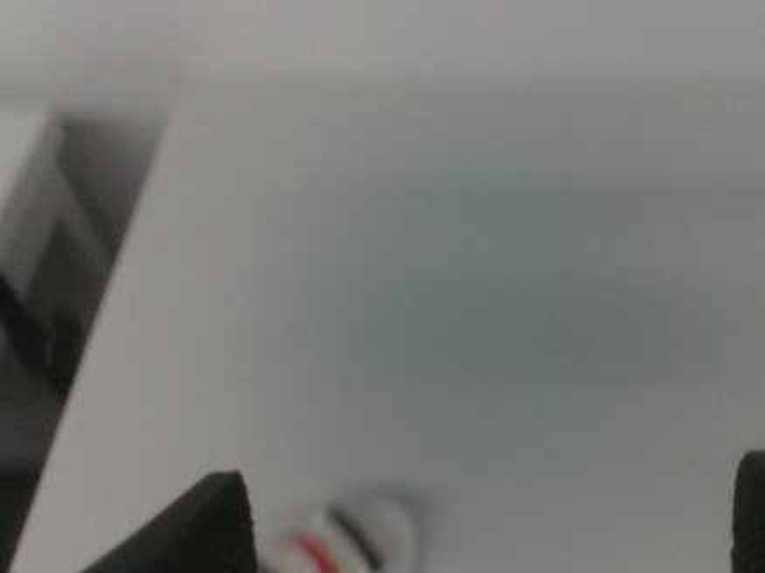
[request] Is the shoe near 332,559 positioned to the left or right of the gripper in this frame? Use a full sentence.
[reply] From the hand's current position, the shoe near 332,559 is to the left.
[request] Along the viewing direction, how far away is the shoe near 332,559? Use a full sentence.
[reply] Looking through the camera, the shoe near 332,559 is about 13.7 in away.
